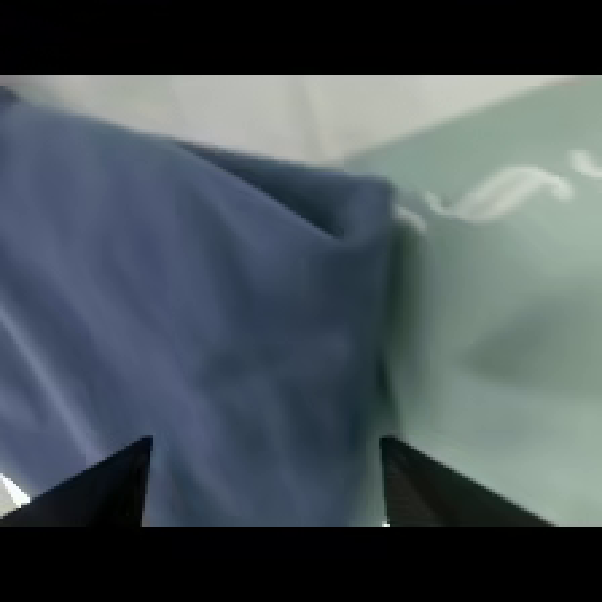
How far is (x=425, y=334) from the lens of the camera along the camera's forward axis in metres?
0.154

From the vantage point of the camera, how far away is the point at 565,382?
0.135 meters

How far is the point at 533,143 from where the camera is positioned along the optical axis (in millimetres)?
126

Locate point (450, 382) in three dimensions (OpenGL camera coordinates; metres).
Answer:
(0.047, -0.012, -0.154)

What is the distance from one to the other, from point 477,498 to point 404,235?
2.57 inches

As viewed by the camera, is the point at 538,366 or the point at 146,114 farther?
the point at 146,114

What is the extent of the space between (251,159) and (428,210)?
55 mm

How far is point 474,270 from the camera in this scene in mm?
142

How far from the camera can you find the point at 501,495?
15.3cm

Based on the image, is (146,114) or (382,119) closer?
(382,119)

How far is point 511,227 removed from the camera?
13.4 cm

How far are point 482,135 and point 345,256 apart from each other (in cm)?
4.4

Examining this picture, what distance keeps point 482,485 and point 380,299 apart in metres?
0.054

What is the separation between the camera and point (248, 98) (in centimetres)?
16.8

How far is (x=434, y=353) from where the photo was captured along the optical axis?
0.155 metres

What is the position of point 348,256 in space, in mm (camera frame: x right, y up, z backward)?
(22, 20, -160)

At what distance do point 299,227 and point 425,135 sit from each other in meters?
0.041

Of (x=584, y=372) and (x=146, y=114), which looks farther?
(x=146, y=114)

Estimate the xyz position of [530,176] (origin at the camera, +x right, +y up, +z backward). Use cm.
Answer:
(5.6, 3.3, -12.8)

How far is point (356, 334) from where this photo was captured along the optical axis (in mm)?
168

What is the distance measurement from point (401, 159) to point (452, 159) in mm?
12
